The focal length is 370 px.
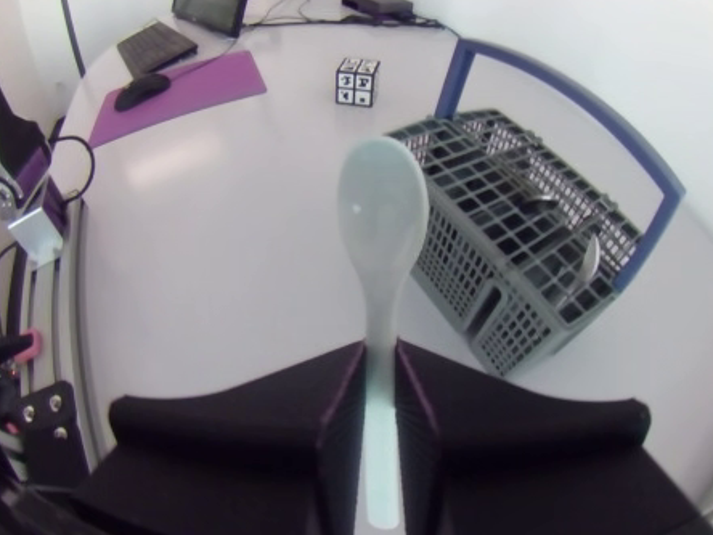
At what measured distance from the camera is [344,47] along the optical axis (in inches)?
28.22

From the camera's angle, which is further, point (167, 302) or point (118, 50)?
point (118, 50)

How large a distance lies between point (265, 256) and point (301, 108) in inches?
11.78

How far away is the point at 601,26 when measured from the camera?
0.469m

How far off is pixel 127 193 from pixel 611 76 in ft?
2.806

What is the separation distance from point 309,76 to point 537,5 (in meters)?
0.528

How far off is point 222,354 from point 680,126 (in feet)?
2.521

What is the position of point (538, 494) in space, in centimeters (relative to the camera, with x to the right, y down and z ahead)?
(2.3, 3.0, 3.6)

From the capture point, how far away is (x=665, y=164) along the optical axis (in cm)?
15.5

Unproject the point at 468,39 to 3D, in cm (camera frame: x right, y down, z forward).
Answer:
(8.8, -18.7, 24.7)

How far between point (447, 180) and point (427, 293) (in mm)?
116

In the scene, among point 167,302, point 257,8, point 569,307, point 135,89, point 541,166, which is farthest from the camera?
point 257,8

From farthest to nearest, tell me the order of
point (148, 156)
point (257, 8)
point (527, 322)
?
point (257, 8)
point (148, 156)
point (527, 322)

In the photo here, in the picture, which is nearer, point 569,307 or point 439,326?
point 569,307

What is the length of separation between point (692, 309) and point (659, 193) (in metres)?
0.247

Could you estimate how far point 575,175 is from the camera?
28.6cm

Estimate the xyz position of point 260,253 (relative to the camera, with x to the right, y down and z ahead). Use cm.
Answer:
(-10.0, -1.5, 37.2)

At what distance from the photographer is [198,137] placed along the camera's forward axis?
0.499 metres

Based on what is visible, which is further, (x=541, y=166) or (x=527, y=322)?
(x=541, y=166)

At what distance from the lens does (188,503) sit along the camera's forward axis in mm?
36

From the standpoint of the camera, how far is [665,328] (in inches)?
12.54

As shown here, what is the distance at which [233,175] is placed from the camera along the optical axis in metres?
0.444

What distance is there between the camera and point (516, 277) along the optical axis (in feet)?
0.709
